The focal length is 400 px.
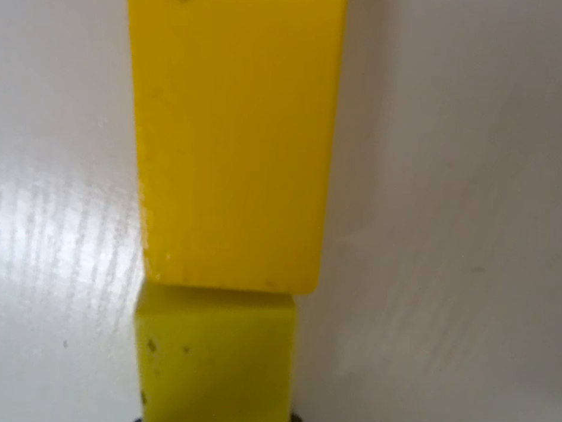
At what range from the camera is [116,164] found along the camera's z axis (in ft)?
0.237

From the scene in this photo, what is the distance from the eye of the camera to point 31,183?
0.071 m

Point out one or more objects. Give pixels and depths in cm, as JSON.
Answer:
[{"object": "pale yellow bar", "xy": [218, 361], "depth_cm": 7.0}]

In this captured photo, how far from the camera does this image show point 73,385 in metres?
0.088

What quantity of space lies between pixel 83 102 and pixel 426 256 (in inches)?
2.79

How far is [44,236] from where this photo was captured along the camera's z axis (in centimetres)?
7.5

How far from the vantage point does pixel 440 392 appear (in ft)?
0.315

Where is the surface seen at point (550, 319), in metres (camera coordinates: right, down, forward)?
(0.053, 0.021, 0.092)

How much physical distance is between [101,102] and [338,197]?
0.047 meters

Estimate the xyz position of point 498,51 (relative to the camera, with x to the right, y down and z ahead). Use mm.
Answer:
(34, -24, 73)

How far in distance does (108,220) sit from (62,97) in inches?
0.91

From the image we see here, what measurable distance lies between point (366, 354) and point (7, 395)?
0.085 m

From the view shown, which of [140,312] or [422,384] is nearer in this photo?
[140,312]

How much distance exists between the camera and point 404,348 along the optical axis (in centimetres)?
9.2

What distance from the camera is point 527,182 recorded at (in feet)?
0.267

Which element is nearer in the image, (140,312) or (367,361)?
(140,312)

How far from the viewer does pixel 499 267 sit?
87mm

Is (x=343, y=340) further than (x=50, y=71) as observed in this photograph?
Yes
